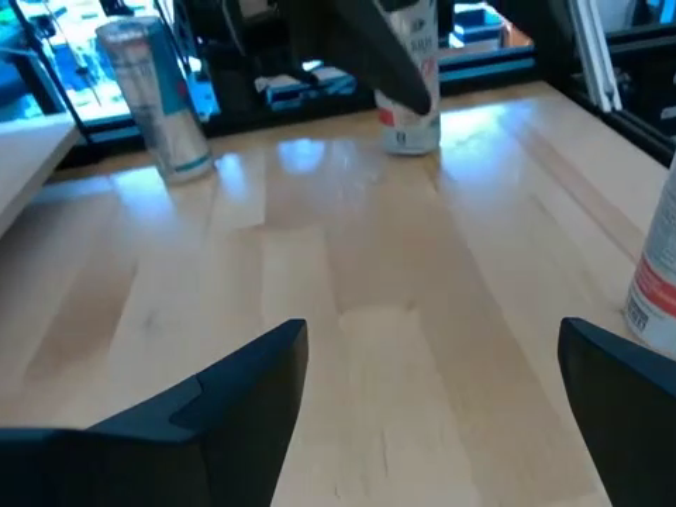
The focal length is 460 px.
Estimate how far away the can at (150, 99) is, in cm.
37.8
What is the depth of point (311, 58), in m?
0.220
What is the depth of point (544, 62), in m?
0.522
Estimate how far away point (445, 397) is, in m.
0.226
